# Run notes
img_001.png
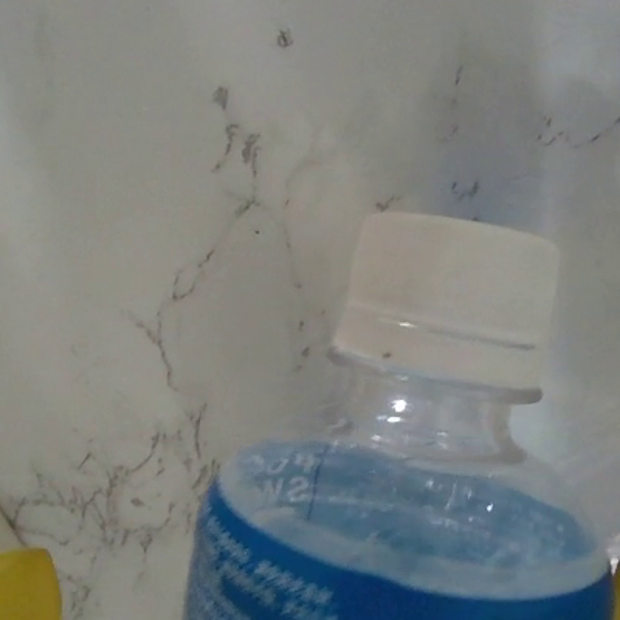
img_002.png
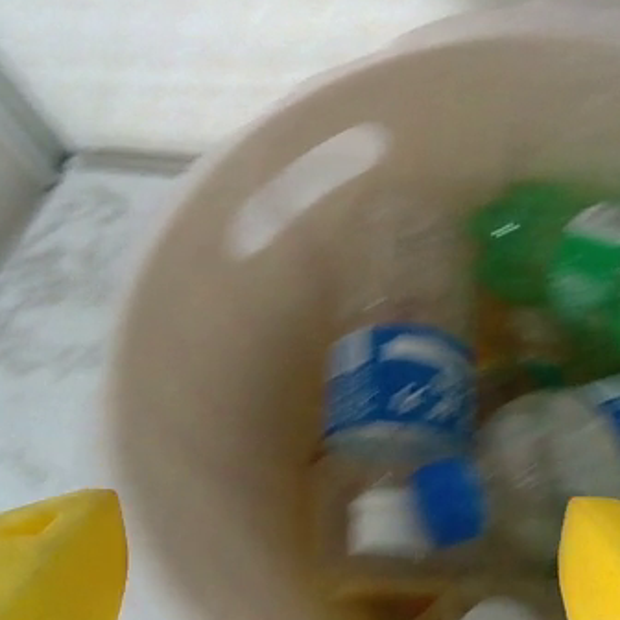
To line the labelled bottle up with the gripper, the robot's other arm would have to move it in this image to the left.
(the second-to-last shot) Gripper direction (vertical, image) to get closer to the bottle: up.
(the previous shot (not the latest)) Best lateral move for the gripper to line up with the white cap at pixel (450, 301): right.
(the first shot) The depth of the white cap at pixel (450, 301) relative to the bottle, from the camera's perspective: farther.
